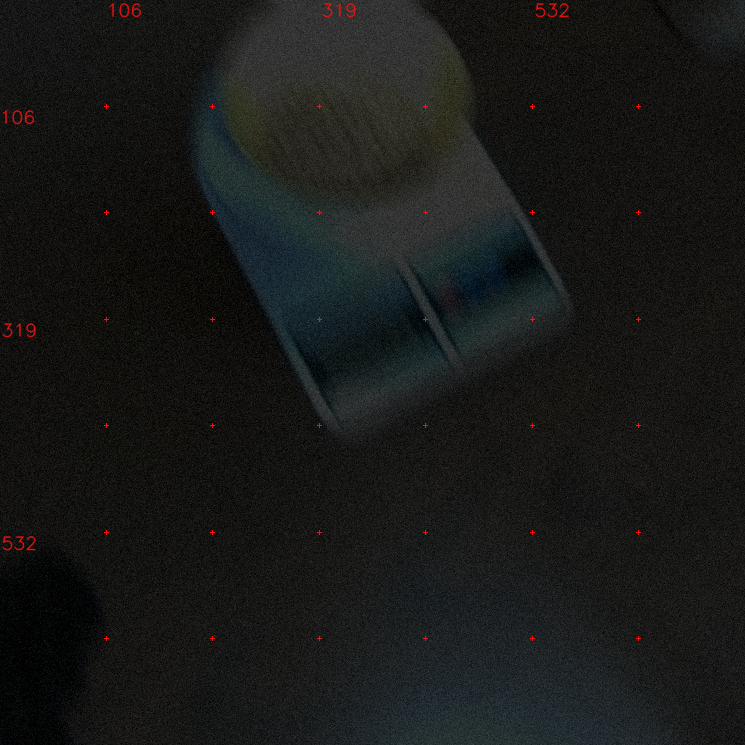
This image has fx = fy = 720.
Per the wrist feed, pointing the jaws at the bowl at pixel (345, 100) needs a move up.
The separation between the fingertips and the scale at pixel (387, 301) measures twenty-nine centimetres.
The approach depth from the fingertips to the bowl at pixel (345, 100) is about thirty-three centimetres.
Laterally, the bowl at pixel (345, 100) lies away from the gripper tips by five centimetres left.
